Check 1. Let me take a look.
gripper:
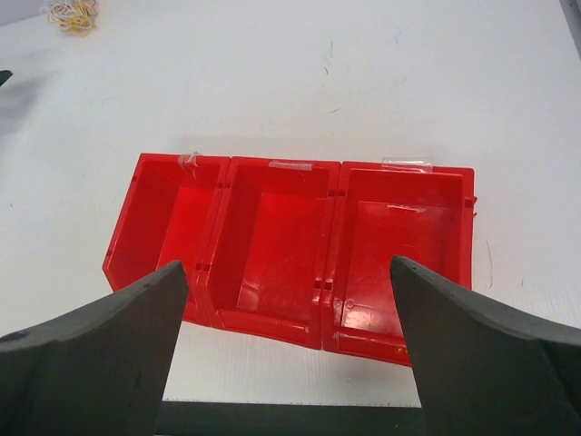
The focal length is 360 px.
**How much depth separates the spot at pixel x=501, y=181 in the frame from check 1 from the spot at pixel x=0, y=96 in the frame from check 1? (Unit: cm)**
27.4cm

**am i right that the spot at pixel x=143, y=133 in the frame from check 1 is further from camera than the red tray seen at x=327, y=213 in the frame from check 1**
yep

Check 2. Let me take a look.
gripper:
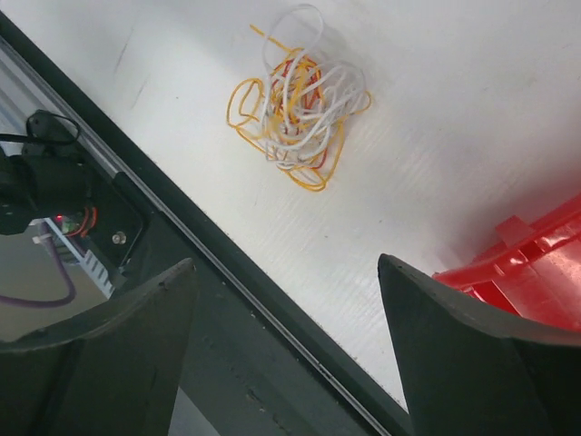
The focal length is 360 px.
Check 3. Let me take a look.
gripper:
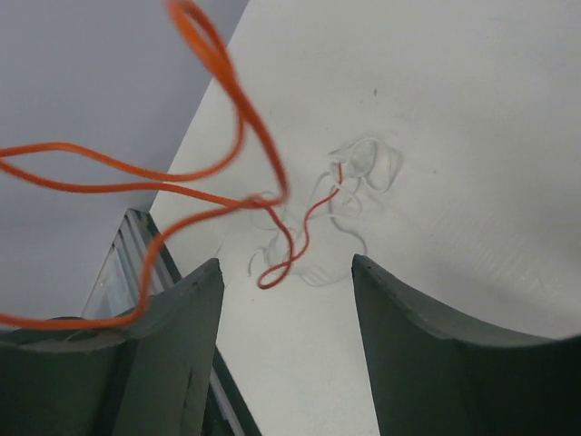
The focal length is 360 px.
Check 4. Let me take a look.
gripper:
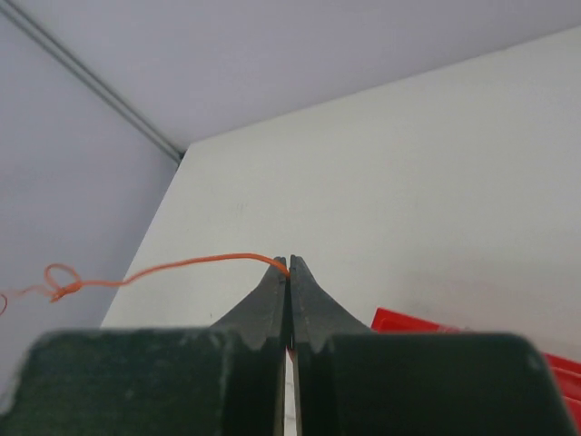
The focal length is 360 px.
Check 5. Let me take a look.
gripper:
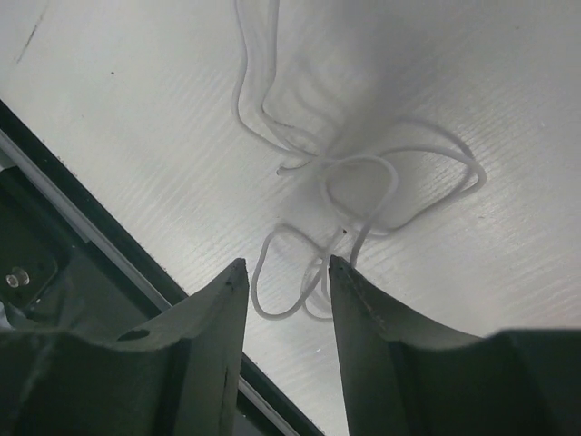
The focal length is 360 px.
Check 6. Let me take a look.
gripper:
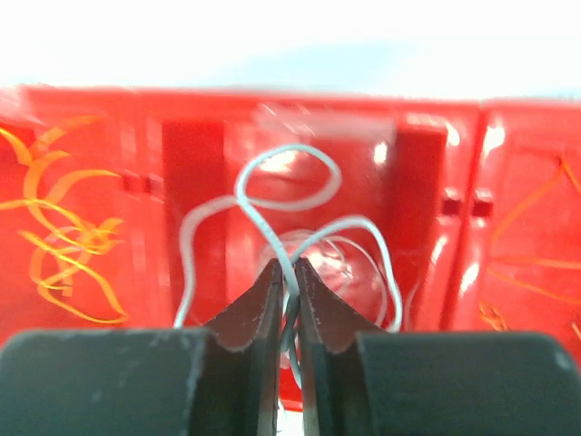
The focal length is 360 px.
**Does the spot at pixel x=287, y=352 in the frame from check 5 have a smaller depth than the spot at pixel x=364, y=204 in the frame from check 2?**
yep

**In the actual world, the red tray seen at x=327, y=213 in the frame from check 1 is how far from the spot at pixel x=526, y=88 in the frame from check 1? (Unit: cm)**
29.3cm

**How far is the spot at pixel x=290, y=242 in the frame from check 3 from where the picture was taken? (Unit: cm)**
30.4cm

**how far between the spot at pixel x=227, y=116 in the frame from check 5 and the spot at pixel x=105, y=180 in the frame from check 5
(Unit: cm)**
8.6cm

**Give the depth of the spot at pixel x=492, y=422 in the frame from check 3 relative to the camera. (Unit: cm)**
5.4cm

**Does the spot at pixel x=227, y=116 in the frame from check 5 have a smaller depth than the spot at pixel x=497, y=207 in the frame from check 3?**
yep

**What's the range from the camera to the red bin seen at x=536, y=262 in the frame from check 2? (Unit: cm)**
16.5cm

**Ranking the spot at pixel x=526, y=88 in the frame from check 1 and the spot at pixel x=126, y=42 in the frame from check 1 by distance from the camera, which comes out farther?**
the spot at pixel x=126, y=42 in the frame from check 1

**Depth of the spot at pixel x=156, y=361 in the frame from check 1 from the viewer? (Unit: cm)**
11.4cm

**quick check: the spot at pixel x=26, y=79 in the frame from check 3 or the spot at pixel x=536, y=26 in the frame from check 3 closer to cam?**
the spot at pixel x=536, y=26 in the frame from check 3

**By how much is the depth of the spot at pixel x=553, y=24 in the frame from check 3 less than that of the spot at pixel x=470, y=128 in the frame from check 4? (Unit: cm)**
27.6cm

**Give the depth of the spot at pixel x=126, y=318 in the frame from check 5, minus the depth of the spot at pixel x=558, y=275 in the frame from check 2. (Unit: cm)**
6.6cm

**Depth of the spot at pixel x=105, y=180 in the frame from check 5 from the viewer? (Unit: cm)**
19.8cm

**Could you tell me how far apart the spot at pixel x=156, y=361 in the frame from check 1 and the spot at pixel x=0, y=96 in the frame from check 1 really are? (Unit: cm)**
78.9cm

